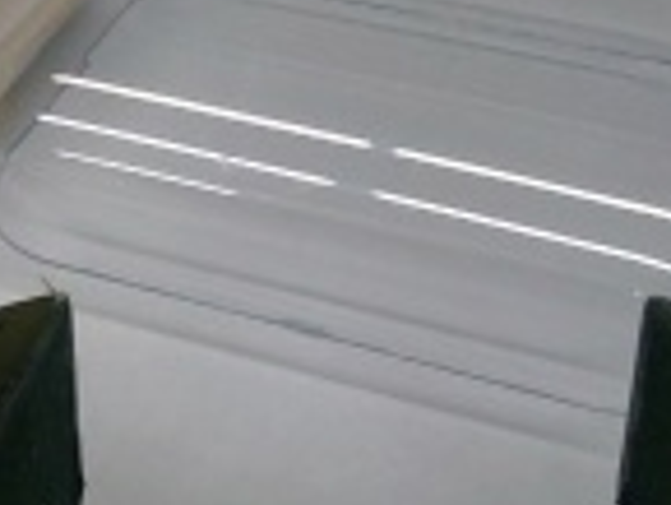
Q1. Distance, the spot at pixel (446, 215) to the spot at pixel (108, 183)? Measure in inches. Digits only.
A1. 2.4

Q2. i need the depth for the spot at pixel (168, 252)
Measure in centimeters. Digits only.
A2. 16.9

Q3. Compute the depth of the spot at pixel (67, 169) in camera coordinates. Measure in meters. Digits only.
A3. 0.183

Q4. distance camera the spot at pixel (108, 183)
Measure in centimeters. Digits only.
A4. 18.1

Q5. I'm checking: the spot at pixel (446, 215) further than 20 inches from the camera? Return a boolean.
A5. false

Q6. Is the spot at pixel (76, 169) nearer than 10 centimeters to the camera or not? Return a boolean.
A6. false

